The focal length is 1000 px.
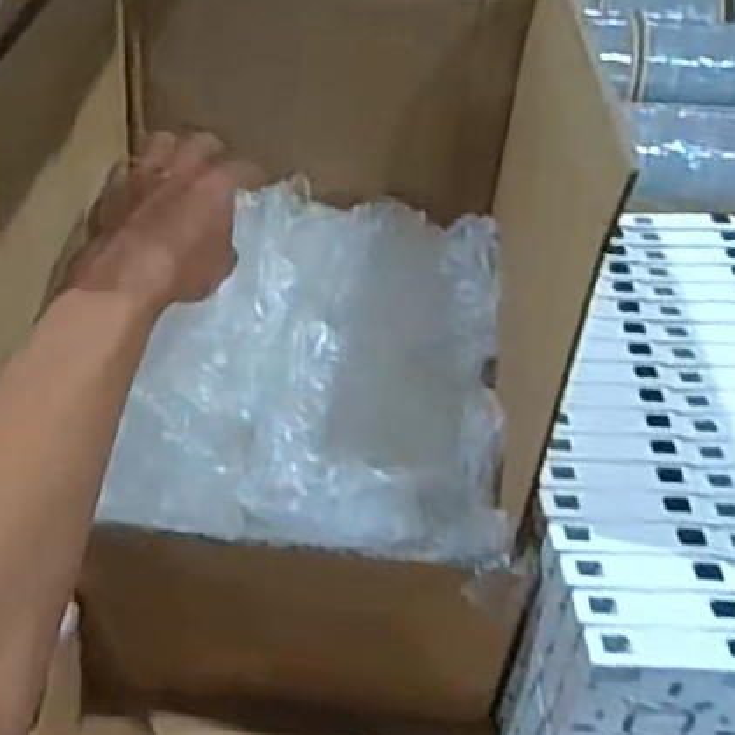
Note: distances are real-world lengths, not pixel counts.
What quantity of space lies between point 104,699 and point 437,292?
330mm

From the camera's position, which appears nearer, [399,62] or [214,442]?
[214,442]

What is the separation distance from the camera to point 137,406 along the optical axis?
535 mm

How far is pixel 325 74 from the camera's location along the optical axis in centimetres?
68.3

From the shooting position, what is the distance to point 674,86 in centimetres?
246.0

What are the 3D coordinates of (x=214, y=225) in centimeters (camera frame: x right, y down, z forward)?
(-8.5, -7.9, 54.4)

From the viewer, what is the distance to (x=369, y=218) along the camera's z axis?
663 mm

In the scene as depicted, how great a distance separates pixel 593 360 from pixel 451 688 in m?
0.21

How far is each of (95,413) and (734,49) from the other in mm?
2464

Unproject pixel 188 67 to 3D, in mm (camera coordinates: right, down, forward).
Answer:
(-124, -208, 670)

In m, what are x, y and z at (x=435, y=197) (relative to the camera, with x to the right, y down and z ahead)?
(0.048, -0.123, 0.721)

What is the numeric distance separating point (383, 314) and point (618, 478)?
0.17 m

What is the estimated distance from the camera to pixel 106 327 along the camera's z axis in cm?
42.3

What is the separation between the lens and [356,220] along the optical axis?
2.187 ft

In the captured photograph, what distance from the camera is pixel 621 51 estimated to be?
8.220 feet

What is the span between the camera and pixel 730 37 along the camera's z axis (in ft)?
8.29

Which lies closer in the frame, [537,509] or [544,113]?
[537,509]

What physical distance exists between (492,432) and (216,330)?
17.2 centimetres

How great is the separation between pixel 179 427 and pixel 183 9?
11.49 inches

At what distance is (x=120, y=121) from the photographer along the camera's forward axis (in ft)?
2.23

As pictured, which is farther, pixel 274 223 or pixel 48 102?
pixel 274 223
